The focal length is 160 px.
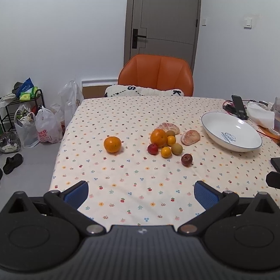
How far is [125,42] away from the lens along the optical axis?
1.52 m

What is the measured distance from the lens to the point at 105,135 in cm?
42.0

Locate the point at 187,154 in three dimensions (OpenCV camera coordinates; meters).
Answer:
(0.104, 0.031, 0.338)

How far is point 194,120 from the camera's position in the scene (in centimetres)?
51.9

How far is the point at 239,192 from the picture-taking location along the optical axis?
0.905 feet

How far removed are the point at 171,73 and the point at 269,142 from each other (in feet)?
2.33

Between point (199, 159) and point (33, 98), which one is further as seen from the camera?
point (33, 98)

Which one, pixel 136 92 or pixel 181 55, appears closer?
pixel 136 92

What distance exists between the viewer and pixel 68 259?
3.9 cm

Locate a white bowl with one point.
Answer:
(208, 129)

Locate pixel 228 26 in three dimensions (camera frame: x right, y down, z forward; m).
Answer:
(0.831, -1.077, 1.054)

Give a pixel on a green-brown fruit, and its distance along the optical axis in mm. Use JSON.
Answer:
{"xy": [176, 148], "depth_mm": 360}

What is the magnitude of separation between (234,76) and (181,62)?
64.5 cm

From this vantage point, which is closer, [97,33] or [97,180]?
[97,180]

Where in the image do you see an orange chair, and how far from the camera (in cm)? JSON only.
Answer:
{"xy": [155, 74], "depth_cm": 98.2}

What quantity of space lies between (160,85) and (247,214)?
102.1 cm

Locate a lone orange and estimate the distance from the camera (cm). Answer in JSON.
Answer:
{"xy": [112, 144], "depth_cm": 34.5}

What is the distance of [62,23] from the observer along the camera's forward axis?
1.24 meters

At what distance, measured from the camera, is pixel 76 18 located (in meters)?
1.24

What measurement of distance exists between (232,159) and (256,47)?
1127mm

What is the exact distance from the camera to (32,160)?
4.317 ft
